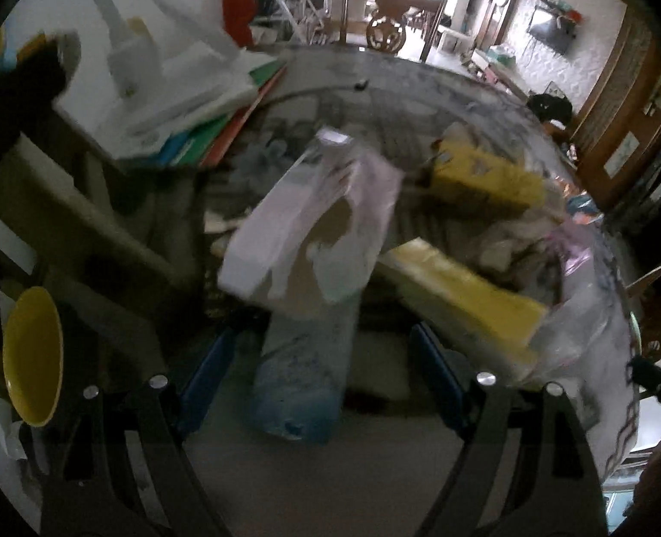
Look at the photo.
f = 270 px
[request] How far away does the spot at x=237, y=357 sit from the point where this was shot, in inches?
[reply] 6.6 in
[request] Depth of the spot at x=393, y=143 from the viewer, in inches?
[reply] 11.2 in
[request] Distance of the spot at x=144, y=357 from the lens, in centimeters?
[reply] 15.7 cm
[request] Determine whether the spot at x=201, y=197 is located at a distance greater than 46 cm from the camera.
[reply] no
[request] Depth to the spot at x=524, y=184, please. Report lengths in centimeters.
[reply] 17.5 cm
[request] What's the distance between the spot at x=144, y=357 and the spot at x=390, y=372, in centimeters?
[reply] 18.4 cm
